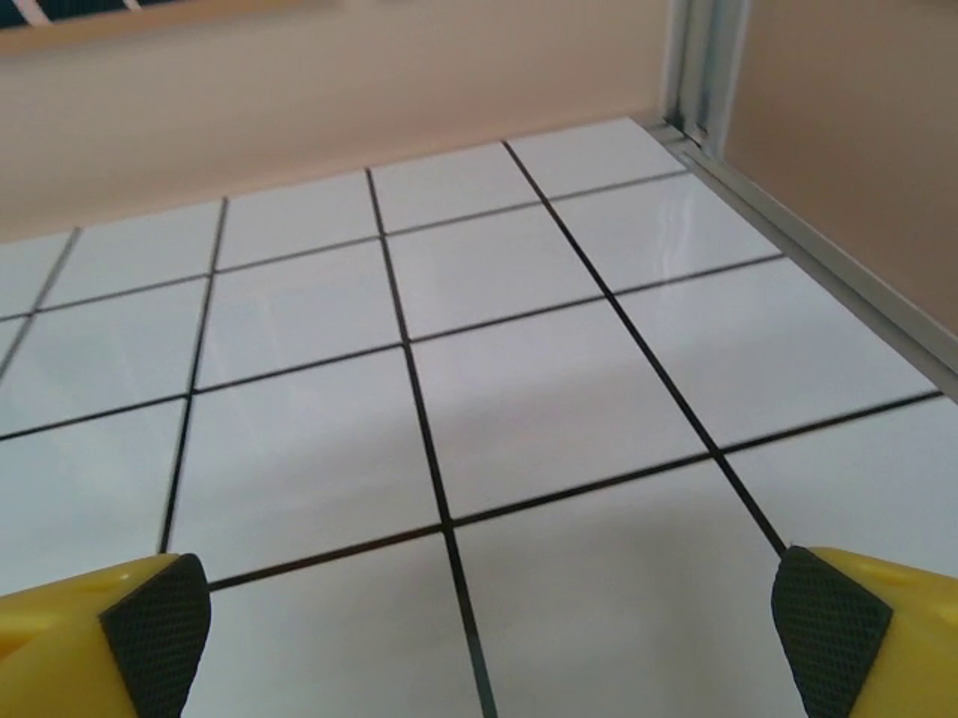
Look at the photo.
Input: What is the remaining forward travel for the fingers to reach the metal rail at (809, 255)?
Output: Roughly 0.227 meters.
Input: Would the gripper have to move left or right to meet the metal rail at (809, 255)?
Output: Right.
